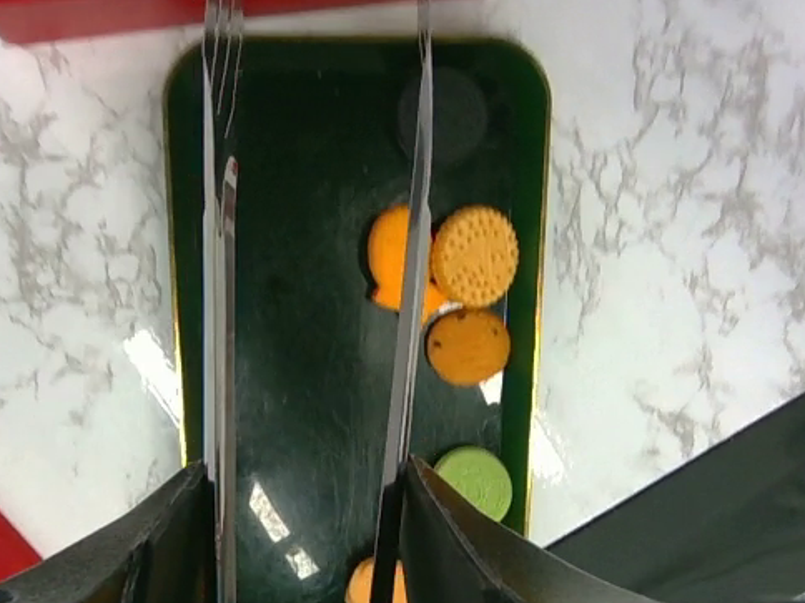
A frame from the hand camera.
> Sideways, where's the green cookie compared to the fingertips?
right 8.9 cm
> After going 13 cm forward, am I still short of the red box located at (22, 15)?
yes
> need to line the fingers up with the red box located at (22, 15), which way, left or right?
left
> distance gripper fingertips→the tray located at (321, 155)?
22.1 cm
